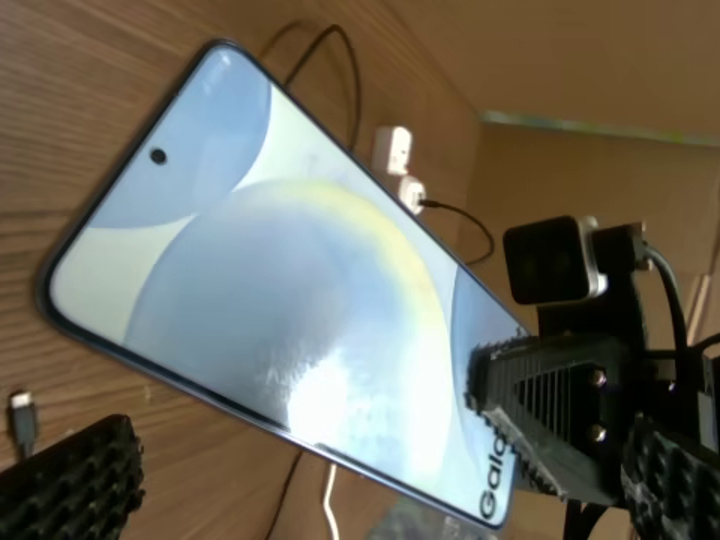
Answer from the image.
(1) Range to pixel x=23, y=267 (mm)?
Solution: 256
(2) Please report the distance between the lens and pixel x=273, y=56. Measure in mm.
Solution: 389
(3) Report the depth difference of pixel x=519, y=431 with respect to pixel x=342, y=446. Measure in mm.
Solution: 44
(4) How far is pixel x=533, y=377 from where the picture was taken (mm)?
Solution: 176
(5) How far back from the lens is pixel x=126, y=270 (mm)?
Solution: 94
